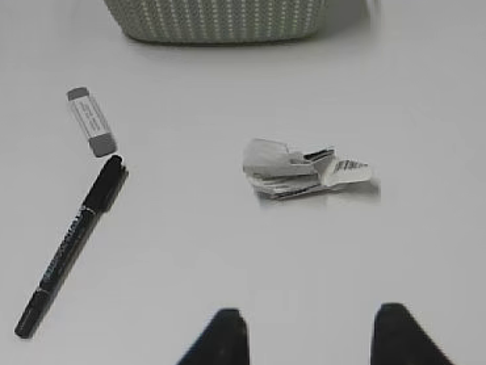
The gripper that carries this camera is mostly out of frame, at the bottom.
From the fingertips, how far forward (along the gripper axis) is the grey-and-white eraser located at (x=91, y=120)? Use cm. 33.5
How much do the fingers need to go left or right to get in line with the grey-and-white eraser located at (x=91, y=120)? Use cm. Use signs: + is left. 14.5
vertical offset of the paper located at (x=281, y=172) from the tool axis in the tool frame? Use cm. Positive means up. -6.8
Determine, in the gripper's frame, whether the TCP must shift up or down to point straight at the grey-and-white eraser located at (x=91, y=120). down
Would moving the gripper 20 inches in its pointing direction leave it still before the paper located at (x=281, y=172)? No
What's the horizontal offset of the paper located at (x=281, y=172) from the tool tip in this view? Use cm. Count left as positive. 1.6
